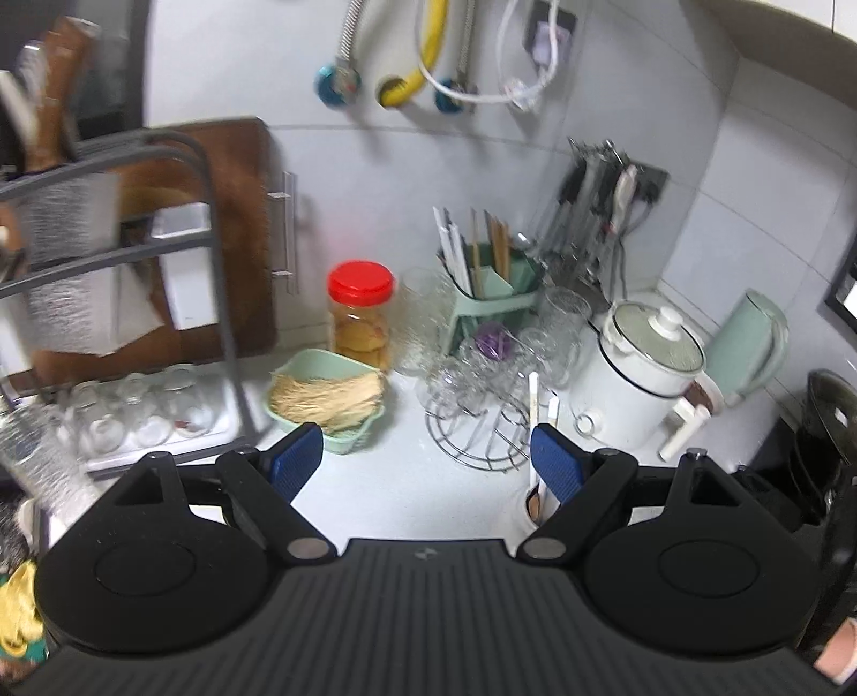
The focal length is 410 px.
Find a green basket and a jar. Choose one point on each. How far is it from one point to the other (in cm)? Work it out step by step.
Green basket: at (314, 363), depth ≈ 56.7 cm
Jar: at (358, 286), depth ≈ 52.6 cm
Gap in the image plane ≈ 12.8 cm
Depth gap = 56.7 − 52.6 = 4.1 cm
Distance = √(gap in the image plane² + depth gap²) = √(12.8² + 4.1²) = 13.4 cm
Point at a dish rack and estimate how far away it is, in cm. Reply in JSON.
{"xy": [105, 153], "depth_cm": 22.6}
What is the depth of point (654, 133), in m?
0.701
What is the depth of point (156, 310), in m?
0.346
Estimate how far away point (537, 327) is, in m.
0.640
